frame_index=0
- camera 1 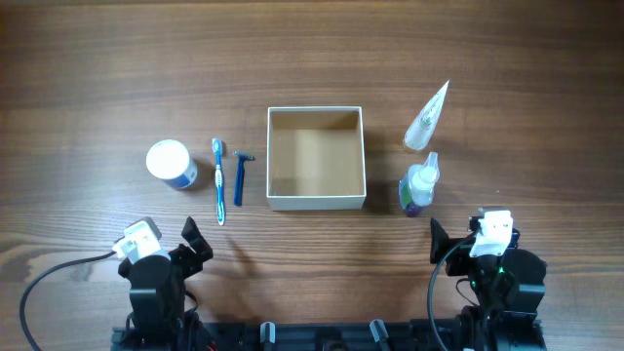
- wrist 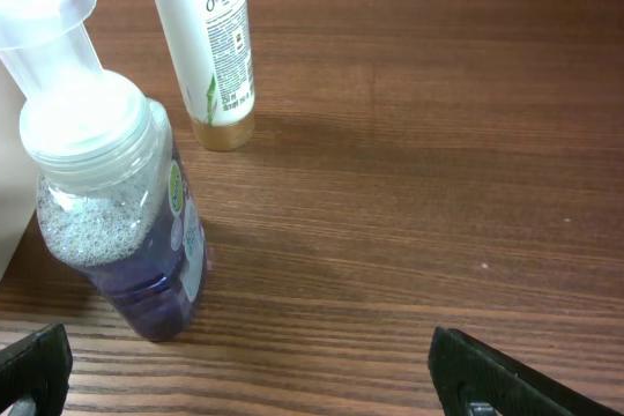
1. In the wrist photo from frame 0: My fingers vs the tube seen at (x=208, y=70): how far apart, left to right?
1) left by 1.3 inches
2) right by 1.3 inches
1
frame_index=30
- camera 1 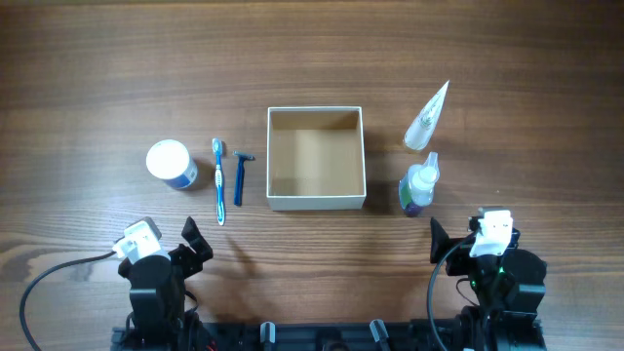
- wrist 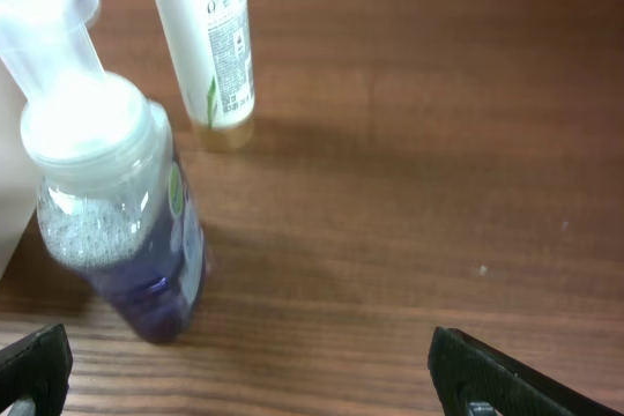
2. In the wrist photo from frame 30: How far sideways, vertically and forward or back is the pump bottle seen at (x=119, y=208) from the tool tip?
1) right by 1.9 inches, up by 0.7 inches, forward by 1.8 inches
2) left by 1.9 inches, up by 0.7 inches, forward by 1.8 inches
2
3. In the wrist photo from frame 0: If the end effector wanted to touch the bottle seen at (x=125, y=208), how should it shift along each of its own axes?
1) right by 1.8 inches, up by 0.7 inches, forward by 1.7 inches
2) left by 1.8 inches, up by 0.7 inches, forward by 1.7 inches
2
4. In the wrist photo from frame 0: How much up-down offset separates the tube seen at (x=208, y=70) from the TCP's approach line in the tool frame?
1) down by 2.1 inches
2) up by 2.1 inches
2
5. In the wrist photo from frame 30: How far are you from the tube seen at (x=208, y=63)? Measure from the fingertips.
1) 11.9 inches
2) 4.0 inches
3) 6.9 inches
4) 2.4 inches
3
